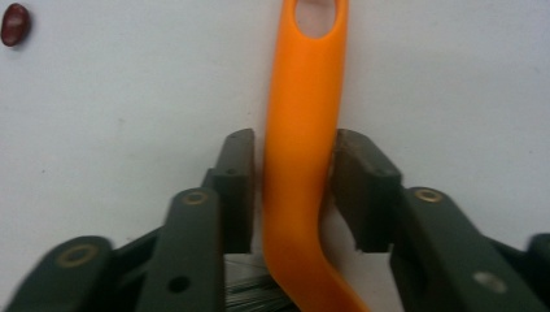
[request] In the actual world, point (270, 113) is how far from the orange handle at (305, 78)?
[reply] 0.7 inches
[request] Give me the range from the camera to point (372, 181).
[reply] 2.8 inches
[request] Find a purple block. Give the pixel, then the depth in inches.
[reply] not found
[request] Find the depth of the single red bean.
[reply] 4.3 inches
